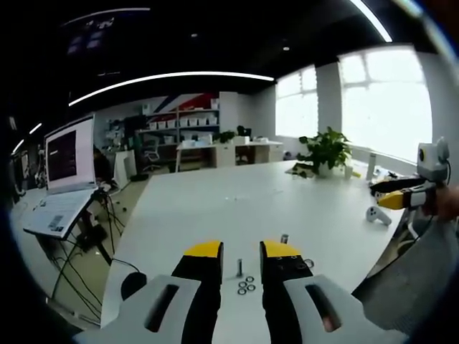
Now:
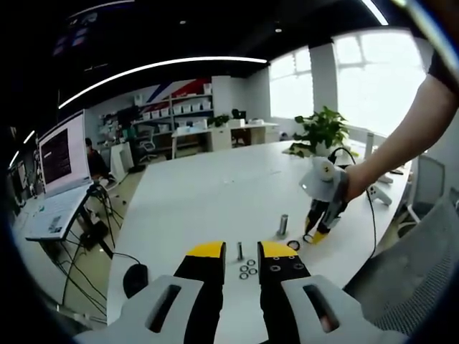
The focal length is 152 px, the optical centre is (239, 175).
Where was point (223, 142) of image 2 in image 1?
[227, 158]
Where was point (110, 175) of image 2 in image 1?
[112, 181]
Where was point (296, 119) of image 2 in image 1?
[300, 139]
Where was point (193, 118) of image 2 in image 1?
[198, 132]
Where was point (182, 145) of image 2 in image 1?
[186, 159]
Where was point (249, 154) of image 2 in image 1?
[253, 172]
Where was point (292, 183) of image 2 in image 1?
[294, 203]
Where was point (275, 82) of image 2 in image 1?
[281, 101]
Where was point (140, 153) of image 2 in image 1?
[144, 163]
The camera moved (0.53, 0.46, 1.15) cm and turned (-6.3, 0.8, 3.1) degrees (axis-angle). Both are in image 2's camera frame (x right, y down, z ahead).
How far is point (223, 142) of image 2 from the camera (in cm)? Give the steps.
Match in image 1: (227, 158)
Lens distortion: small
With the camera's turn undone = (227, 158) rotated by (6.3, -0.8, -3.1) degrees = (223, 142)
Parallax in x = 223 - 223 = 0 px, too small to triangulate
Estimated depth ≈ 301.0 cm
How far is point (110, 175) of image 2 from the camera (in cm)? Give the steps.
Match in image 1: (112, 181)
Lens distortion: too large to triangulate
Estimated depth ≈ 157.0 cm
